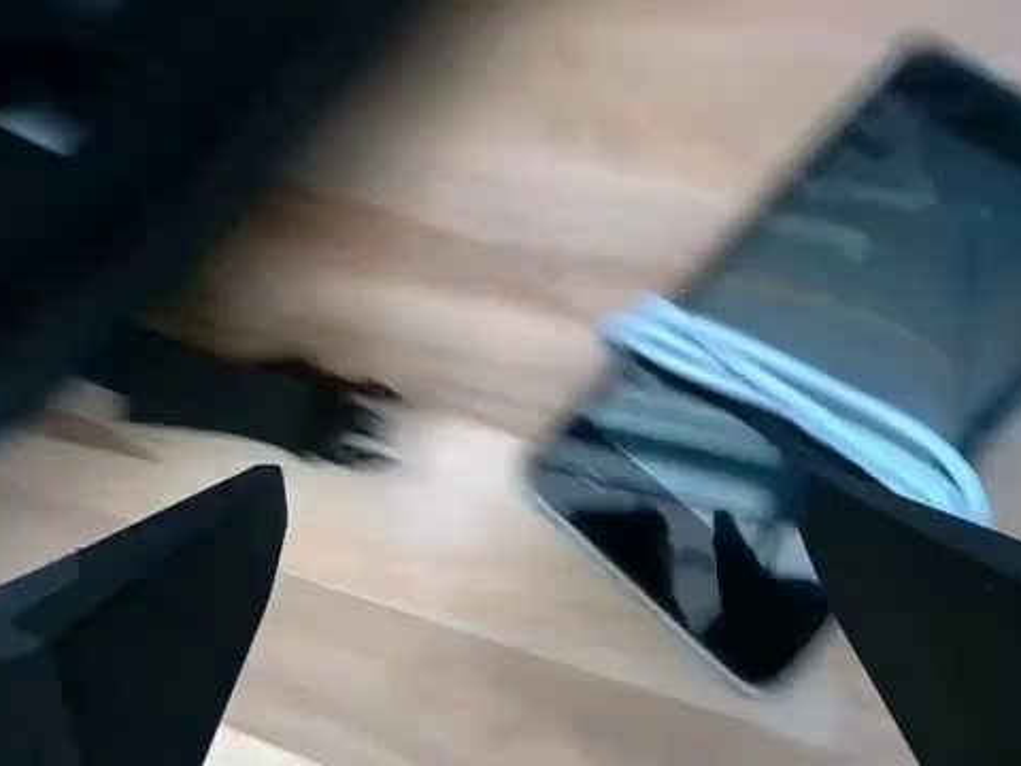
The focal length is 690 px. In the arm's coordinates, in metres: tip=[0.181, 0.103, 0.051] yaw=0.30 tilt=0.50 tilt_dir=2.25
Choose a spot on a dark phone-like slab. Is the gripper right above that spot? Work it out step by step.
Dark phone-like slab: at (828, 362)
Where the gripper would land: (581, 485)
Error right in the image: about 0.062 m
Error up in the image: about 0.030 m
Image right, in the arm's axes = (cos(yaw), sin(yaw)) = (cos(0.30), sin(0.30)) = (0.955, 0.296)
Image up, in the arm's axes = (-sin(yaw), cos(yaw)) = (-0.296, 0.955)
Move = error right * image right + error up * image up = 0.062 * (0.955, 0.296) + 0.030 * (-0.296, 0.955) = (0.050, 0.047) m
Target = tip + move = (0.181, 0.103) + (0.050, 0.047) = (0.231, 0.150) m
Distance to move = sqrt(0.050^2 + 0.047^2) = 0.069 m
Lined up (within 0.02 m)? 0.069 >= 0.02, so no
